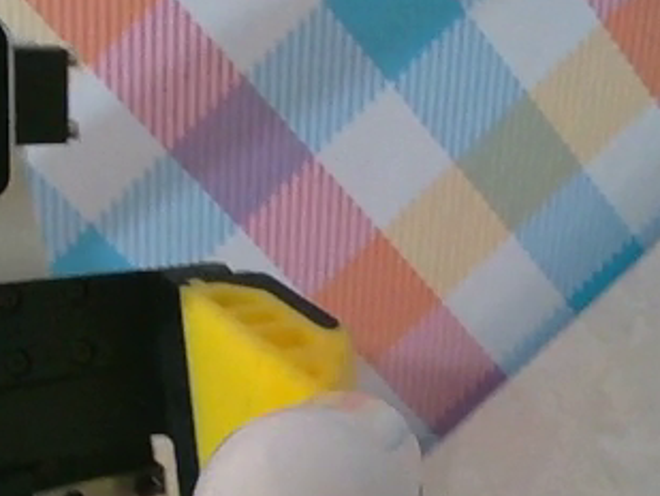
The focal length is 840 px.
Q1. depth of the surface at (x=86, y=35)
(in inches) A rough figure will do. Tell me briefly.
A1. The distance between the lens and the surface at (x=86, y=35) is 26 in.

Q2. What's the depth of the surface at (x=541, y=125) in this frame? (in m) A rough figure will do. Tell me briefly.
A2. The estimated depth of the surface at (x=541, y=125) from the camera is 0.77 m.

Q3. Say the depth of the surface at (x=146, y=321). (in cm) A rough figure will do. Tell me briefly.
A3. The z-distance from the camera to the surface at (x=146, y=321) is 21 cm.

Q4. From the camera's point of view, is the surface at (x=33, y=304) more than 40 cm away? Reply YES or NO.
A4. NO.

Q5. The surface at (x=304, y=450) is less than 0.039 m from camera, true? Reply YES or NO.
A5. NO.

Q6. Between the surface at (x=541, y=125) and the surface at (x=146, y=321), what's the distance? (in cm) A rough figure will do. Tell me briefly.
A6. Straight-line distance, the surface at (x=541, y=125) to the surface at (x=146, y=321): 62 cm.

